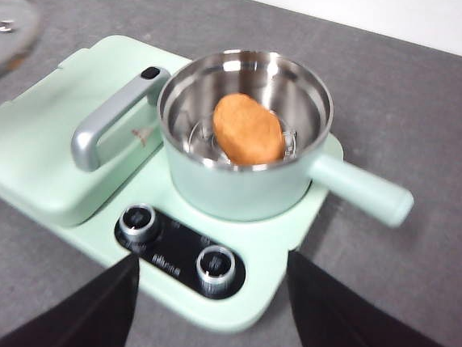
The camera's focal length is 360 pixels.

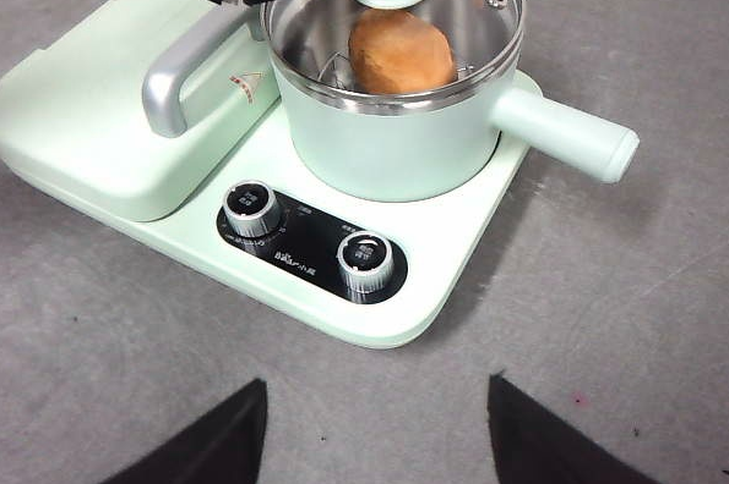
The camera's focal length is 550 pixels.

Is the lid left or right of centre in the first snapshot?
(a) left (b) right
a
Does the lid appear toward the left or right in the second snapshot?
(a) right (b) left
a
